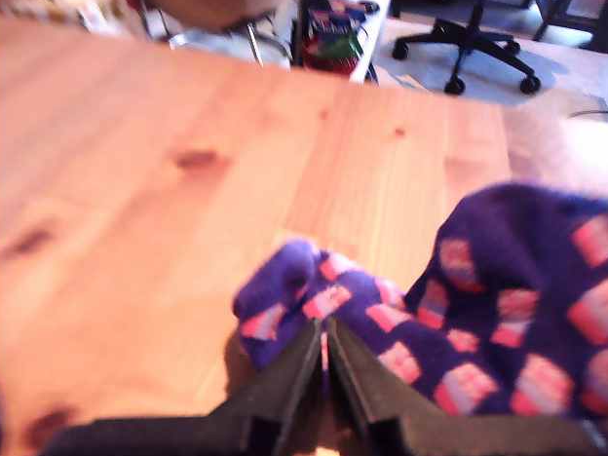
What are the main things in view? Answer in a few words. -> Patterned fabric, wooden table, gripper, wheeled chair base
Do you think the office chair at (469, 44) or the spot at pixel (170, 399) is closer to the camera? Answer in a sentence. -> The spot at pixel (170, 399) is nearer the lens.
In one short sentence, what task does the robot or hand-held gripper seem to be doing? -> It seems to be picking up or handling a piece of patterned fabric on a table.
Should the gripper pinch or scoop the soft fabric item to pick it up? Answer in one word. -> Pinch
